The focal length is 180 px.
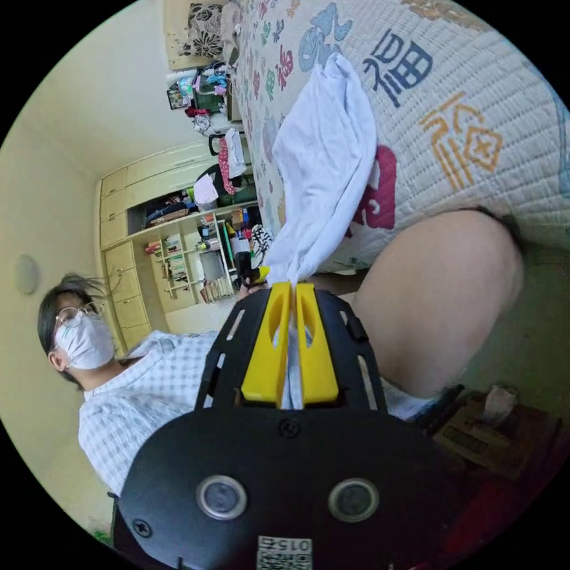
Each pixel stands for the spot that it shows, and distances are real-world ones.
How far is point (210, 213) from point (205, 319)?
159.5 cm

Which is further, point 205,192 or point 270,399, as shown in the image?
point 205,192

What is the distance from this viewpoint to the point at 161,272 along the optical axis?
259.3 cm

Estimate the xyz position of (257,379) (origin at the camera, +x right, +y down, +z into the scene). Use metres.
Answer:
(-0.011, 0.035, 0.063)

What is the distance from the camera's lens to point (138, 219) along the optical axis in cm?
212.6

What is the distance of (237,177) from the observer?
1.413 m

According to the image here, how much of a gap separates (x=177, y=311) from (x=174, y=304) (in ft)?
0.410

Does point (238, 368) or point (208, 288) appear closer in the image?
point (238, 368)

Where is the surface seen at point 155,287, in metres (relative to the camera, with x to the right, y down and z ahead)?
(-2.130, 0.033, 2.574)

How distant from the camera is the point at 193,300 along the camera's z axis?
8.814 feet

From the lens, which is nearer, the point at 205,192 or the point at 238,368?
the point at 238,368

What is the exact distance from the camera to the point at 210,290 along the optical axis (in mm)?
2277

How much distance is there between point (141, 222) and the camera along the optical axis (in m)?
2.184

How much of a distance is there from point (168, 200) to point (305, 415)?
3.078 m

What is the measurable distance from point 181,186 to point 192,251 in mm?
990

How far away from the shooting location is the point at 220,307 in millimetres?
2736

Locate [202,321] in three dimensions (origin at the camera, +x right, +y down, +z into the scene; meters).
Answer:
(-1.318, 0.569, 2.716)

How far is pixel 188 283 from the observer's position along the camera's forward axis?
8.488ft

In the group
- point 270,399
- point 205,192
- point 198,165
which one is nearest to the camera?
point 270,399

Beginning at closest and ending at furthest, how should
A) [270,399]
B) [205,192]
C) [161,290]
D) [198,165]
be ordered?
[270,399], [205,192], [198,165], [161,290]

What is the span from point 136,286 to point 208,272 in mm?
1094

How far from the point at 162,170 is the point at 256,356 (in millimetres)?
3120

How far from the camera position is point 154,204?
2.179 meters
